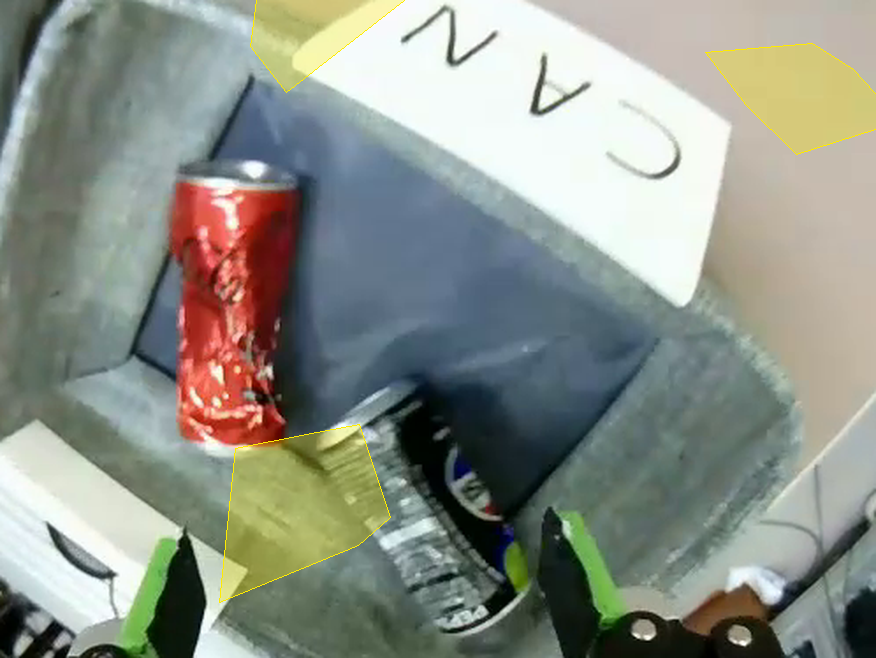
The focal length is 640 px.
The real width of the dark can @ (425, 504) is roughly 55 millimeters.
